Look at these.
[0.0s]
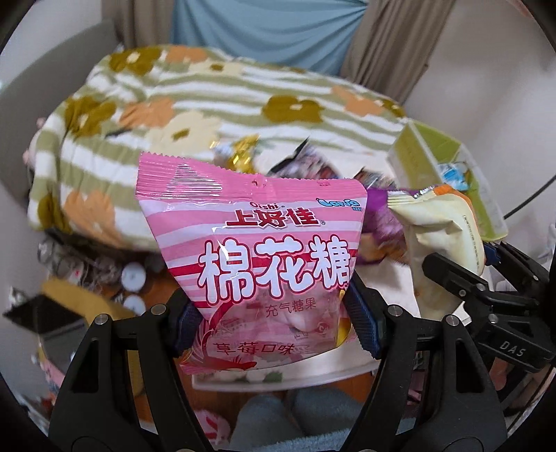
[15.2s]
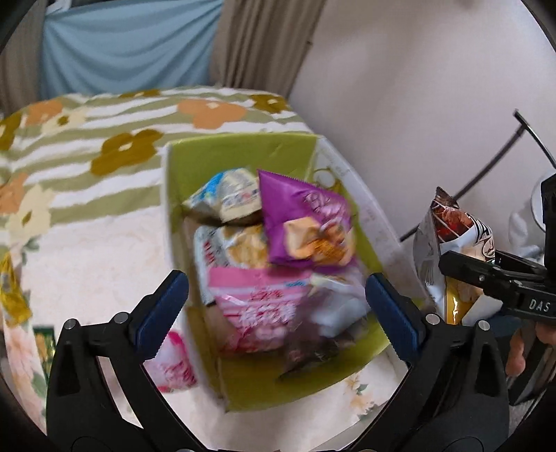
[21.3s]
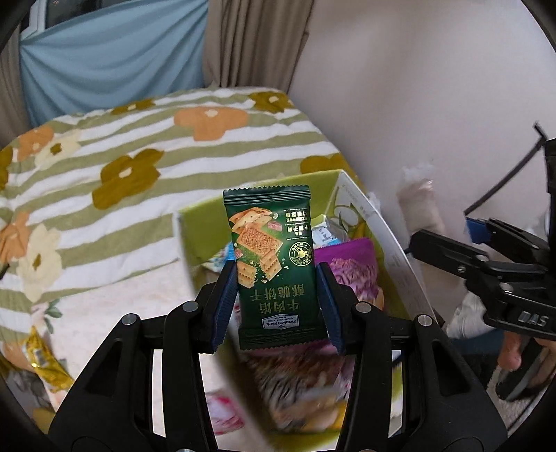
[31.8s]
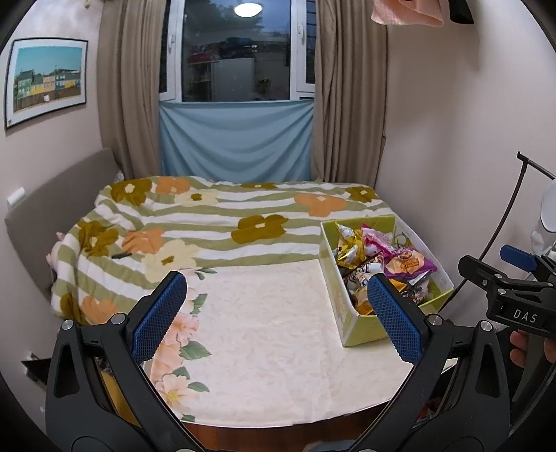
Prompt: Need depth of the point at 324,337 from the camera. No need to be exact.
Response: About 393 mm.

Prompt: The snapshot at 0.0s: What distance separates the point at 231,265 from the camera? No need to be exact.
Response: That's 69 mm.

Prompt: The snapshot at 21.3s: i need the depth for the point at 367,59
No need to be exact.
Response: About 691 mm from the camera.

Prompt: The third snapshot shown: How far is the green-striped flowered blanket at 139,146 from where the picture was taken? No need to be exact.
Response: It's roughly 628 mm from the lens.

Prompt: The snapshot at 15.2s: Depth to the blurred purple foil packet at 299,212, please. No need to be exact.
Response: The camera is 214 mm from the blurred purple foil packet at 299,212.

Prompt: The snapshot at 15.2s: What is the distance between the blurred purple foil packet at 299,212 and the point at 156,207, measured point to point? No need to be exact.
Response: About 456 mm, straight-line.

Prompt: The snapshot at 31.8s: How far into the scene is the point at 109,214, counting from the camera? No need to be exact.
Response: Approximately 901 mm.

